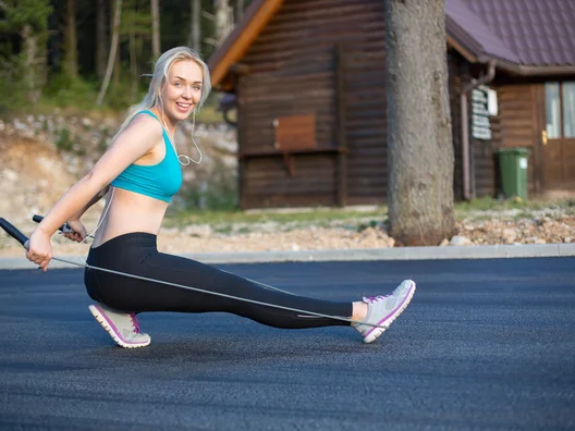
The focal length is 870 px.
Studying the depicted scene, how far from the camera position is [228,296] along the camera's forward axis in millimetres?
4270

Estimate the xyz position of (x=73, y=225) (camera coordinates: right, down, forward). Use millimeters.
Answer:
(-1118, 54, 4538)

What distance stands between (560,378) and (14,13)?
2763 cm

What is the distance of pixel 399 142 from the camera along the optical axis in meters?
11.7

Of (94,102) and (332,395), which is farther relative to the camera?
(94,102)

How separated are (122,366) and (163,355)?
341 millimetres

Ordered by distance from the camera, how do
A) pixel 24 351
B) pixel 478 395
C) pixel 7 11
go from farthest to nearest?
pixel 7 11 → pixel 24 351 → pixel 478 395

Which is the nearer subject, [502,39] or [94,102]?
[502,39]

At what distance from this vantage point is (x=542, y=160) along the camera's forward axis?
2084cm

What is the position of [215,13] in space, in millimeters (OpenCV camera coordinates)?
(-3428, -9563, 41203)

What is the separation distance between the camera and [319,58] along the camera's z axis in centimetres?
2094

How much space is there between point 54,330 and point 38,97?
26723mm

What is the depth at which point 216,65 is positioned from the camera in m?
20.9

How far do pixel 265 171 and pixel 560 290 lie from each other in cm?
1492

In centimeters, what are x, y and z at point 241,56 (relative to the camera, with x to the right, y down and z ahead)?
(-115, -397, 2164)

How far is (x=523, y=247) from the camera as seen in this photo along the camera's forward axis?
10497mm

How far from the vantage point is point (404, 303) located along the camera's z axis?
459 cm

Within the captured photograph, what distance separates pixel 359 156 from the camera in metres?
20.5

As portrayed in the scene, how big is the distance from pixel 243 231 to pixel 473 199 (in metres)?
6.90

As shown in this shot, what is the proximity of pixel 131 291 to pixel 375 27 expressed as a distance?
16.9 metres

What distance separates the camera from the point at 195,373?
4.04m

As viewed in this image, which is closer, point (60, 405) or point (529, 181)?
point (60, 405)

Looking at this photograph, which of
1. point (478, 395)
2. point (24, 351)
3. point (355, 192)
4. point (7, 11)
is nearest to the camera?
point (478, 395)
